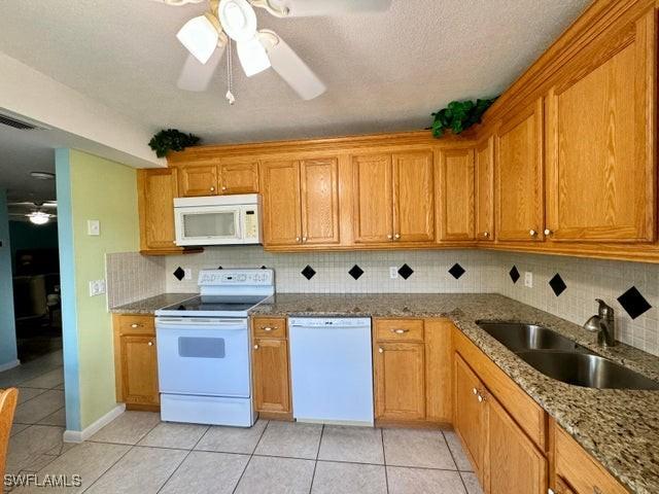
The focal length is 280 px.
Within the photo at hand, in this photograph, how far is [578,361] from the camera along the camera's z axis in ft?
4.47

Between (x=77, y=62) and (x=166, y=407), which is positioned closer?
(x=77, y=62)

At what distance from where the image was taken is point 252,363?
221cm

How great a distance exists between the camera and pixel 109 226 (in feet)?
7.73

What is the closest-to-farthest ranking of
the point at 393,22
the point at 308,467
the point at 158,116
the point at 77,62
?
the point at 393,22 < the point at 77,62 < the point at 308,467 < the point at 158,116

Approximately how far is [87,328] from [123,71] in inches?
72.1

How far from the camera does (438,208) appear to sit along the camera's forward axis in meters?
2.29

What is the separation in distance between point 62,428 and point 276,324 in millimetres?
1865

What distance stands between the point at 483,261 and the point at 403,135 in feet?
4.44

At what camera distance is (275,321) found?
2197 mm

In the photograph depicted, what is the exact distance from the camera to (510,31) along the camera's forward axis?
134cm

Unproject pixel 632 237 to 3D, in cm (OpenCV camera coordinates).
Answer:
(102, -3, 95)

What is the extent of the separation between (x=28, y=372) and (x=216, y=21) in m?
4.38

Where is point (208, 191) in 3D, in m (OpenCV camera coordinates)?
(-1.08, -0.49, 2.53)

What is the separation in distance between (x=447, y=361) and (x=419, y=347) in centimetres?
22

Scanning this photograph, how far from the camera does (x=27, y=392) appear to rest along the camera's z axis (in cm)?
277

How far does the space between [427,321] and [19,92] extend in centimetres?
276

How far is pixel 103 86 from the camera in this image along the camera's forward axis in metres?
1.73

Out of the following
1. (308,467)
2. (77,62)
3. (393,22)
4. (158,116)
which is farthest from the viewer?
(158,116)

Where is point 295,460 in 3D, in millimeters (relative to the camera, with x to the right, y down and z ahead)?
(-224, 1388, 1836)

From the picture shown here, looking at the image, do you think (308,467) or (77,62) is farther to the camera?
(308,467)

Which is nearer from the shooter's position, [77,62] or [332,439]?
[77,62]

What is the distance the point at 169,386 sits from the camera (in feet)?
7.38
